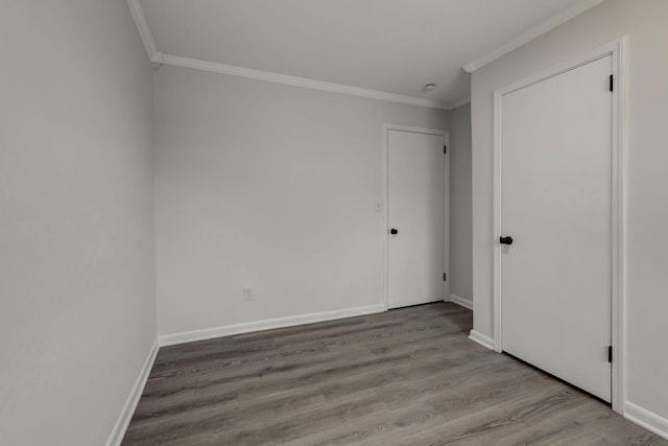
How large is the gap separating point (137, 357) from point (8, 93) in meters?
1.68

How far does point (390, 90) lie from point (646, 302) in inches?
105

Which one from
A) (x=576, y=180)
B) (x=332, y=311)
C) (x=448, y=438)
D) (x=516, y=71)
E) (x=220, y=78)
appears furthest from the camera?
(x=332, y=311)

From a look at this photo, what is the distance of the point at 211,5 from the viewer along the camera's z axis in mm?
1834

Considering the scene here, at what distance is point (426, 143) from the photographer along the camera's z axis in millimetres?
3471

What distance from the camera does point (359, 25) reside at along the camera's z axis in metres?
2.04

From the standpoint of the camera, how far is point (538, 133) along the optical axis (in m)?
2.06

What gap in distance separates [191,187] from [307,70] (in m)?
1.50

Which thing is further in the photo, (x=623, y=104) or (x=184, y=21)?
(x=184, y=21)

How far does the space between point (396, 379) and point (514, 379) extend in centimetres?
82

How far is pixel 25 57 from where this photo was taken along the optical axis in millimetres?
815

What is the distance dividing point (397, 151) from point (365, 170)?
468mm

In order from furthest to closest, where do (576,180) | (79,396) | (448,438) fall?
(576,180), (448,438), (79,396)

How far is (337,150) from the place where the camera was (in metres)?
3.04

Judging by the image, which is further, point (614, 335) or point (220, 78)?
point (220, 78)

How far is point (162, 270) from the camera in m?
2.49

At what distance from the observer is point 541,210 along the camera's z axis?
6.73 ft

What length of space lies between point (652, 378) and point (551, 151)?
1409mm

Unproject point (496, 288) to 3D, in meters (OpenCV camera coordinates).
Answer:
(1.34, 0.54, 2.38)

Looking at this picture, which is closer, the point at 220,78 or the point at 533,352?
the point at 533,352

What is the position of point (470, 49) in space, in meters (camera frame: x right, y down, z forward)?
(1.10, -1.40, 2.34)

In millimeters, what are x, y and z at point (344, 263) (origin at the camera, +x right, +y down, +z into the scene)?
(119, 441, 3135)

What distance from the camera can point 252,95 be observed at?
8.87 feet
